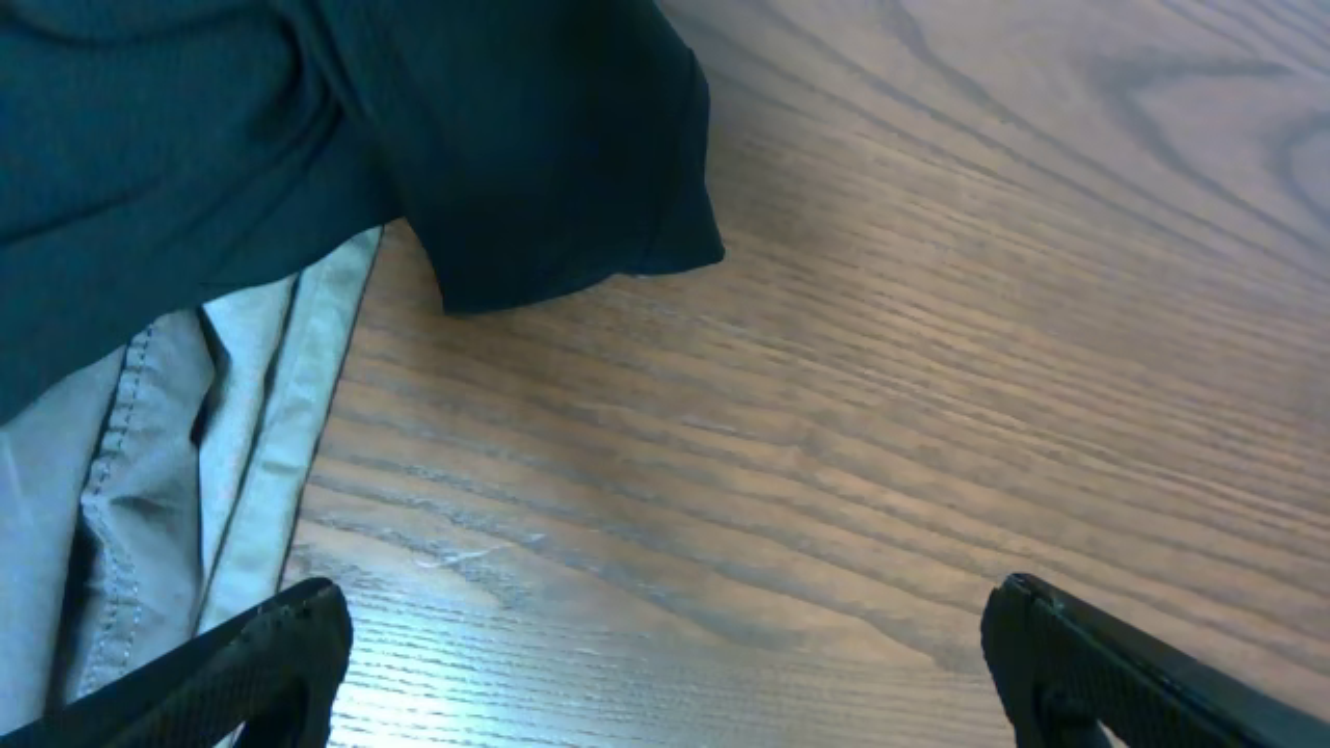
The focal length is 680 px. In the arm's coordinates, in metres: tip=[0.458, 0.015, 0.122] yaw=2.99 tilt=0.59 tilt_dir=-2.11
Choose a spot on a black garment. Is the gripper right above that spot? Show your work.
Black garment: pixel (233, 127)
Going straight down, the gripper lands at: (567, 510)
Error right in the image ~ -0.091 m
Error up in the image ~ 0.101 m
Image right, in the arm's axes = (cos(yaw), sin(yaw)) = (cos(2.99), sin(2.99)) = (-0.989, 0.151)
Image up, in the arm's axes = (-sin(yaw), cos(yaw)) = (-0.151, -0.989)
Move = error right * image right + error up * image up = -0.091 * (-0.989, 0.151) + 0.101 * (-0.151, -0.989) = (0.075, -0.114) m
Target = tip + move = (0.458, 0.015) + (0.075, -0.114) = (0.533, -0.099) m
Distance to move = sqrt(0.075**2 + (-0.114)**2) = 0.136 m
Lined up (within 0.02 m)? 0.136 >= 0.02, so no
